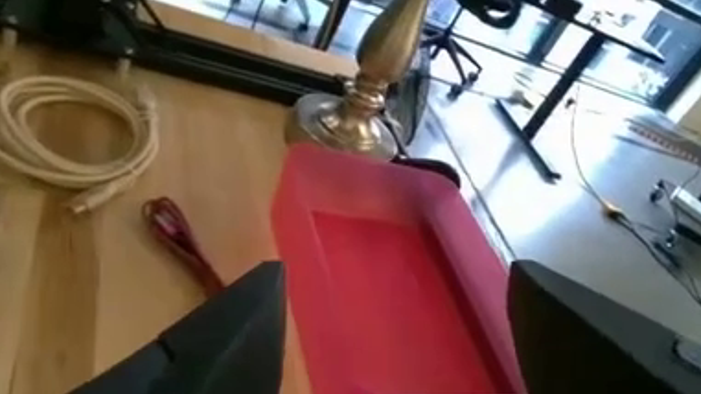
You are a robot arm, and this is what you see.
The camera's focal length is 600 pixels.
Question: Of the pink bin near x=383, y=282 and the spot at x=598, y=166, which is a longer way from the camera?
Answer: The spot at x=598, y=166.

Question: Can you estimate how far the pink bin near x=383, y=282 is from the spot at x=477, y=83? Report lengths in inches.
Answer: 131.0 inches.

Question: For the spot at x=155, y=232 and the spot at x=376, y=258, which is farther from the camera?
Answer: The spot at x=376, y=258.

